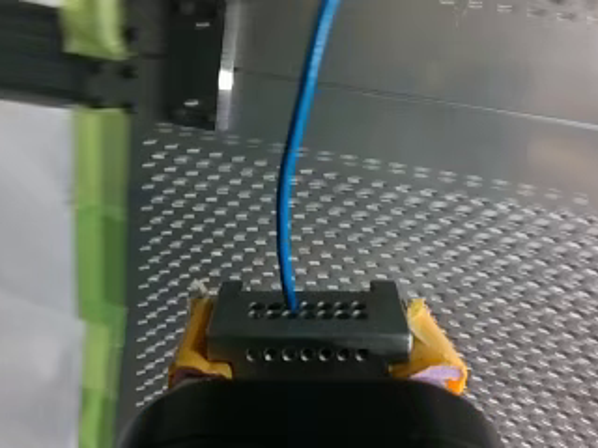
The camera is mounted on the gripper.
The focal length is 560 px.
Which lies at the greater depth: the spot at (55,275) or the spot at (230,94)?
That's the spot at (55,275).
How much distance separates the camera from the spot at (275,159)? Give it in centimeters. Round it.
Approximately 47 cm.
distance camera the spot at (415,66)
Give it in centimeters. Round it.
The depth is 42 cm.
The spot at (51,189) nearer to the lens than the spot at (531,47)? Return a boolean.
False
does the camera sit more than 20 cm from the spot at (200,62)
Return a boolean.
True
Measure the spot at (230,94) to the spot at (200,62), straight line. Give it in centimeters. Round it.
It's about 3 cm.
